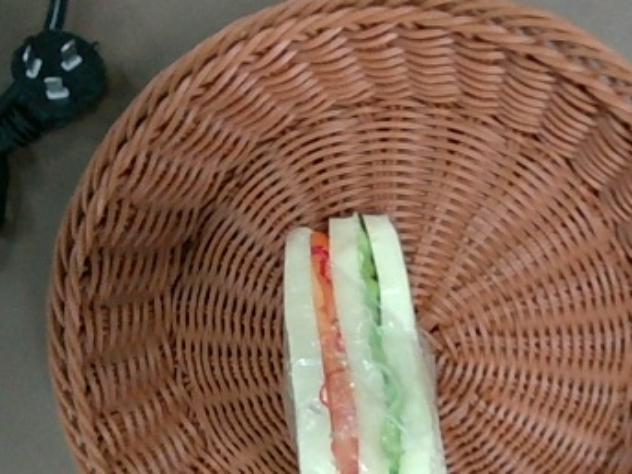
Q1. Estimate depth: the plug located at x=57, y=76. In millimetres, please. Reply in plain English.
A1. I'd say 334 mm.

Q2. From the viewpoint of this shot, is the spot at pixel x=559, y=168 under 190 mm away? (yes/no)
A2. No.

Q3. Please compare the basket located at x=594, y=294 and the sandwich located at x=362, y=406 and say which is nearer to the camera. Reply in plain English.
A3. The sandwich is in front.

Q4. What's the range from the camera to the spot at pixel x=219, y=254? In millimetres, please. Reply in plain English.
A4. That's 336 mm.

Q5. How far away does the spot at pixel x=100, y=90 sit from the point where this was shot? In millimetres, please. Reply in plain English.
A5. About 344 mm.

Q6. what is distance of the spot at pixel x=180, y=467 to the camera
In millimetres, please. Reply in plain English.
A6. About 339 mm.

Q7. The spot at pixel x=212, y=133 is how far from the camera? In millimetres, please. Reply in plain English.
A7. About 311 mm from the camera.

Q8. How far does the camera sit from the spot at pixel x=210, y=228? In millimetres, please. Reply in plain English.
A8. It's 338 mm away.

